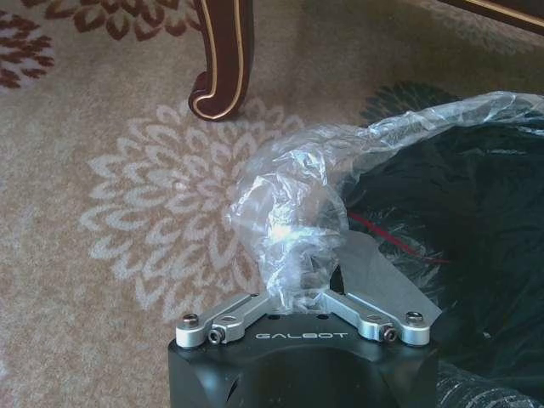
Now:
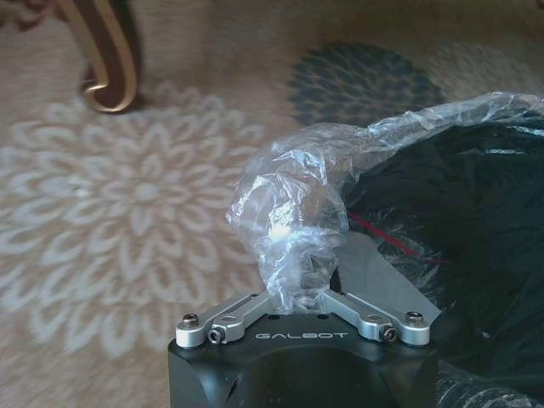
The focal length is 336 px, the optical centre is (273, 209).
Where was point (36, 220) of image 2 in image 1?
[143, 204]
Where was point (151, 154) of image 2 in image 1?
[241, 160]
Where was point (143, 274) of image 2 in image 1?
[228, 265]
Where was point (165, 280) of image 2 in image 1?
[247, 273]
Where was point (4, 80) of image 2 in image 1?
[124, 80]
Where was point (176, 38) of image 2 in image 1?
[266, 61]
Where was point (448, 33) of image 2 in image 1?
[509, 85]
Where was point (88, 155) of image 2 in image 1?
[188, 154]
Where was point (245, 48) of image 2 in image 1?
[325, 77]
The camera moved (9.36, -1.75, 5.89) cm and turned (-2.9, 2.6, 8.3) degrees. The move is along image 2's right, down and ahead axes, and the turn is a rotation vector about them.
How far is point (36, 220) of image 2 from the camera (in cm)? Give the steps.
Same point in image 1: (143, 204)
Lens distortion: small
Without the rotation = (143, 204) rotated by (2.9, -2.6, -8.3) degrees = (125, 207)
Shift in x = 125 - 36 = 89 px
Pixels from centre = 125 - 273 = -148 px
Depth = (focal length * move right - pixels from centre * move ahead) / shift = (336 * 9.36 - (-148) * 5.89) / 89 = (3144.96 - (-871.72)) / 89 = 4016.68 / 89 = 45.1 cm
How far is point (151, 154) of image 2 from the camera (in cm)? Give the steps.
Same point in image 1: (241, 160)
Lens distortion: small
Without the rotation = (241, 160) rotated by (2.9, -2.6, -8.3) degrees = (217, 149)
Shift in x = 217 - 151 = 66 px
Pixels from centre = 217 - 273 = -56 px
Depth = (focal length * move right - pixels from centre * move ahead) / shift = (336 * 9.36 - (-56) * 5.89) / 66 = (3144.96 - (-329.84)) / 66 = 3474.8 / 66 = 52.6 cm
